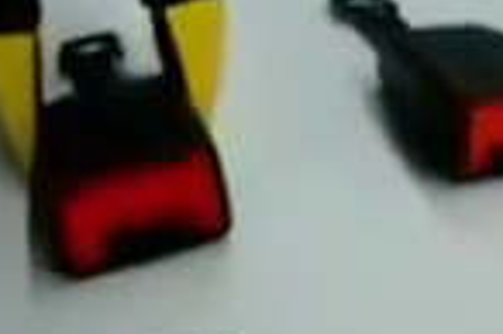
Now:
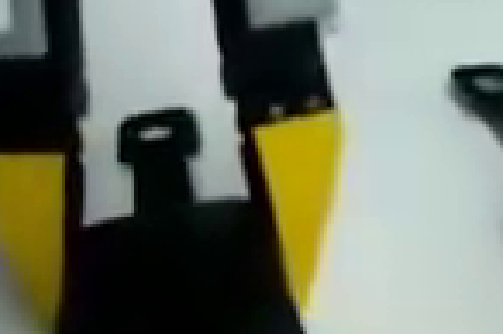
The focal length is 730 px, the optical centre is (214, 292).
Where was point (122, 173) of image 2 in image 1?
[64, 79]
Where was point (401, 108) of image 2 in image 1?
[285, 22]
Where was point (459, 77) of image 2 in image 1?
out of view
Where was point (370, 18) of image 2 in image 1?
out of view
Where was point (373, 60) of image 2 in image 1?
out of view
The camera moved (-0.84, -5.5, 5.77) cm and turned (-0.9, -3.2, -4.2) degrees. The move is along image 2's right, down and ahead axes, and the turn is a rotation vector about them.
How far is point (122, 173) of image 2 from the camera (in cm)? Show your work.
Match in image 1: (64, 79)
Lens distortion: too large to triangulate
Depth ≈ 22.9 cm
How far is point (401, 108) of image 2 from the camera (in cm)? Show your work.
Match in image 1: (285, 22)
Lens distortion: too large to triangulate
Depth ≈ 24.6 cm
